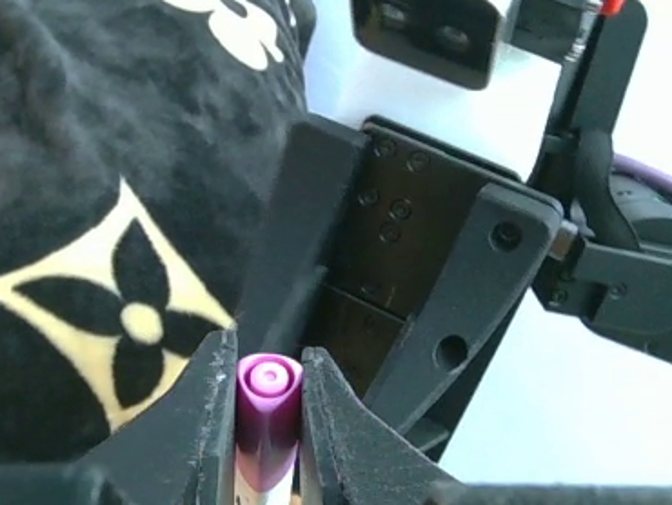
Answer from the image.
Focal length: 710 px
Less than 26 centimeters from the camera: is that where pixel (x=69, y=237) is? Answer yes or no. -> No
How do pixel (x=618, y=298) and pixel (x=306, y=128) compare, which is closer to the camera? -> Pixel (x=306, y=128)
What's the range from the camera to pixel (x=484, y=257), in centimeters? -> About 18.4 centimeters
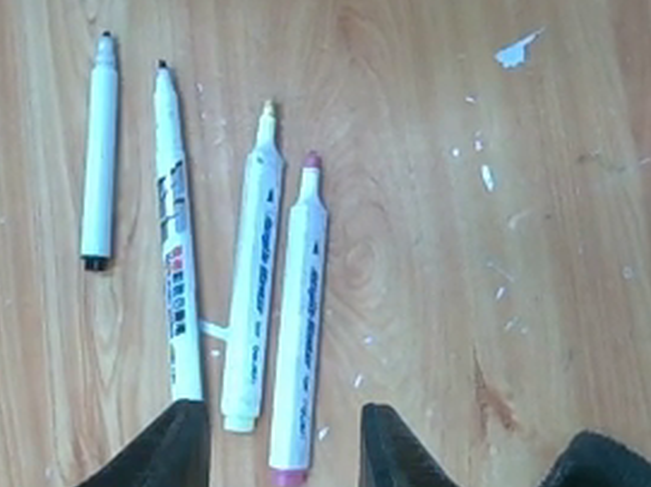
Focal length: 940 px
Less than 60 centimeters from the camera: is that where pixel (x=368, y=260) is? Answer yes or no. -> Yes
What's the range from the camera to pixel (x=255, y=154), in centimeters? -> About 31.3 centimeters
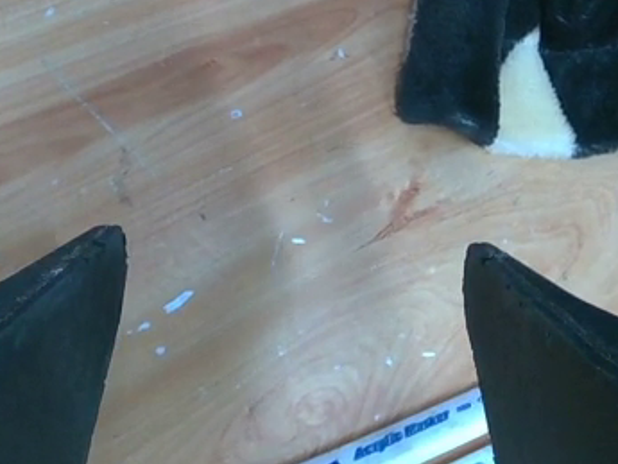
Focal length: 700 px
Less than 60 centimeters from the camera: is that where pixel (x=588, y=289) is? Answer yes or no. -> Yes
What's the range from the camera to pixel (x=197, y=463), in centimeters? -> About 18.8 centimeters
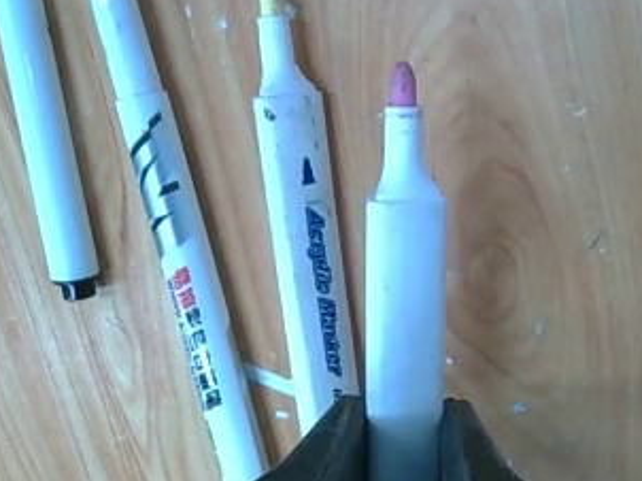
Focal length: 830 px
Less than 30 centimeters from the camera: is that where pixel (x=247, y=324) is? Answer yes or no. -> Yes
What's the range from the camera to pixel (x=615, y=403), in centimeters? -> About 14.4 centimeters
